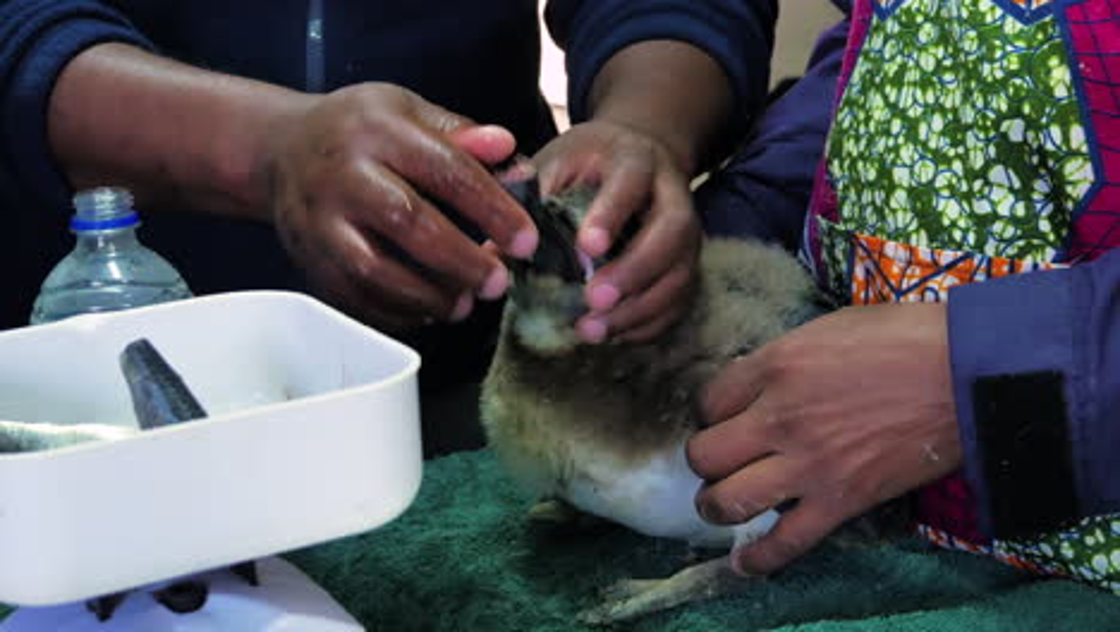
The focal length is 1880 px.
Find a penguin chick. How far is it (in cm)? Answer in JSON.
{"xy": [630, 391], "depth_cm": 98.7}
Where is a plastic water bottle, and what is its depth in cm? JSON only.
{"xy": [106, 264], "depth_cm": 110.8}
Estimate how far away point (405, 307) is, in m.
0.957
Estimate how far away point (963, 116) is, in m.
0.955
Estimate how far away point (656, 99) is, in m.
1.156
